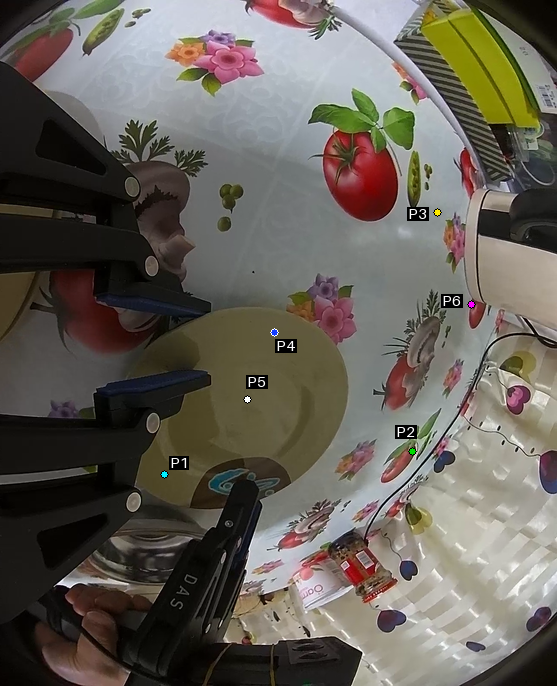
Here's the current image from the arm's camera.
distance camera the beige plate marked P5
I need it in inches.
6.0 inches

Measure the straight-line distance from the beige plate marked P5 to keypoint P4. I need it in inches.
1.8 inches

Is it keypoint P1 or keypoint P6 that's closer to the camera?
keypoint P1

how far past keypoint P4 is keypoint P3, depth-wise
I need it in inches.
1.6 inches

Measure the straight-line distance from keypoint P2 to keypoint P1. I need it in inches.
12.8 inches

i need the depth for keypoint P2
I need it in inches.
12.2 inches

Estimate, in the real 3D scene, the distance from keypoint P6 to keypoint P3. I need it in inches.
5.5 inches

